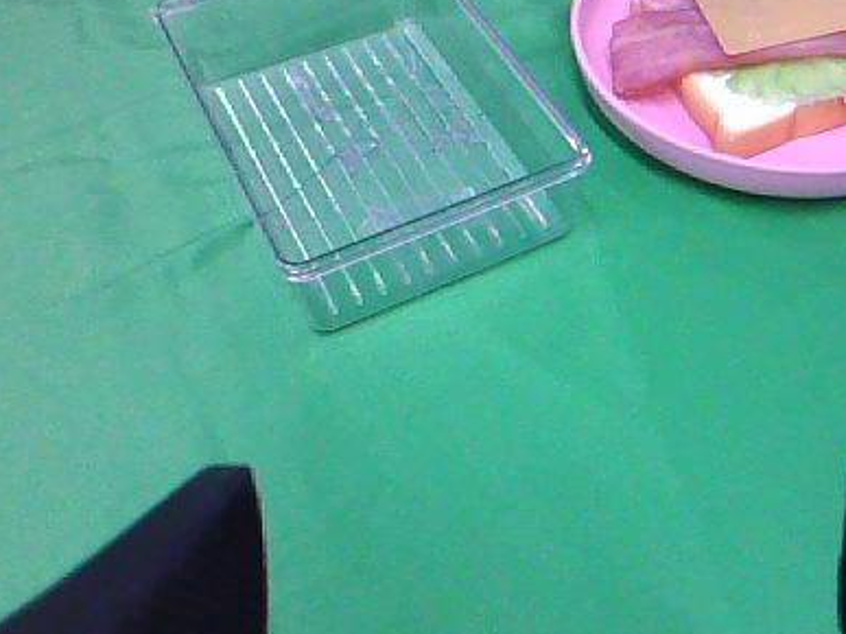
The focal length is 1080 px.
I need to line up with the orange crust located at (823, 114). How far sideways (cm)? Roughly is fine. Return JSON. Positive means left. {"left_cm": -13}
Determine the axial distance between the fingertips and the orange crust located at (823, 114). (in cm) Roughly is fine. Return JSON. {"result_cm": 39}
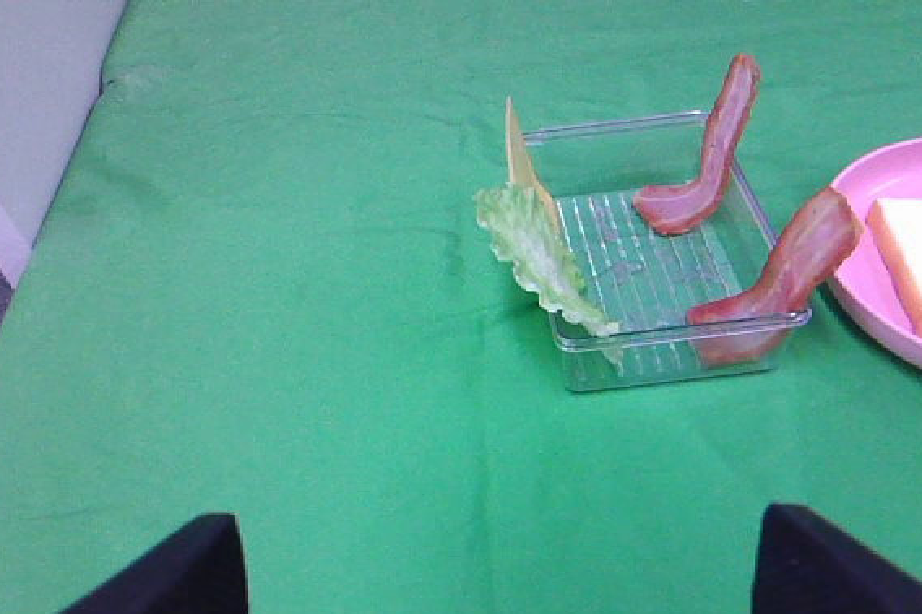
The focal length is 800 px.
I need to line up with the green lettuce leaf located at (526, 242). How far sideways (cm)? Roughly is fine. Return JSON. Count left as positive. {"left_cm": -2}
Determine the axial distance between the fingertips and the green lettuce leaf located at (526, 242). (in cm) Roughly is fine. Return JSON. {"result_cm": 32}
